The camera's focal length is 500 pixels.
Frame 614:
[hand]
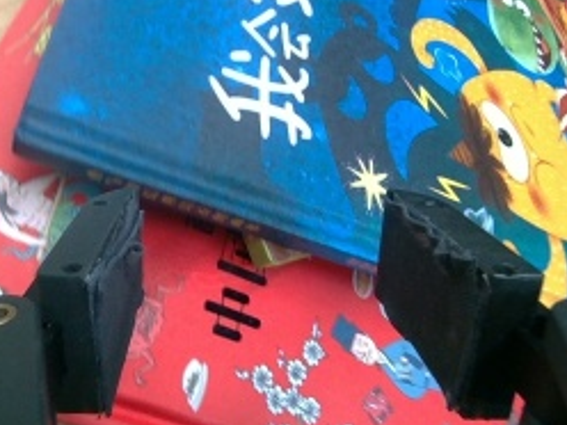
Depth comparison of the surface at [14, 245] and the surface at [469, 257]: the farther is the surface at [14, 245].
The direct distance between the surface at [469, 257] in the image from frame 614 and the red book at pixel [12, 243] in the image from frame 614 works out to 10 cm.
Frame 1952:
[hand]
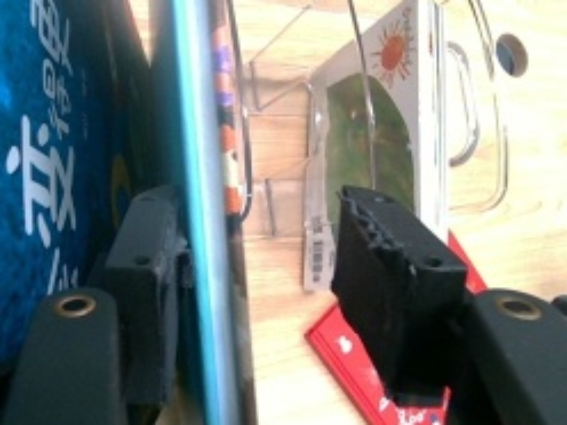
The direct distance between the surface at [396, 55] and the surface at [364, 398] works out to 26 cm.
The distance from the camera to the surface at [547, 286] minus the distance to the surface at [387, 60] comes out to 22 cm.
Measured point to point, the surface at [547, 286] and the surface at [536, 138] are 16 cm apart.
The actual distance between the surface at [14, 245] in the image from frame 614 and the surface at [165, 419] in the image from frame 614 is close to 6 cm.
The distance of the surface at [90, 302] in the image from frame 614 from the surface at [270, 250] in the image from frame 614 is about 8 cm.
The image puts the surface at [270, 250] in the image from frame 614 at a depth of 14 cm.
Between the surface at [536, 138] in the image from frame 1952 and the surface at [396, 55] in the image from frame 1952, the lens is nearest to the surface at [396, 55] in the image from frame 1952.
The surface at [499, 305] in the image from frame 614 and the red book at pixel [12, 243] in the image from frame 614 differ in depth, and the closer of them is the surface at [499, 305] in the image from frame 614.
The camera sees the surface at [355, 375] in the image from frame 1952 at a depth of 40 cm.
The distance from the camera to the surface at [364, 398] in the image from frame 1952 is 40 cm.
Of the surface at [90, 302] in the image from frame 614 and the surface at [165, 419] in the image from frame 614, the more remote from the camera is the surface at [165, 419] in the image from frame 614.
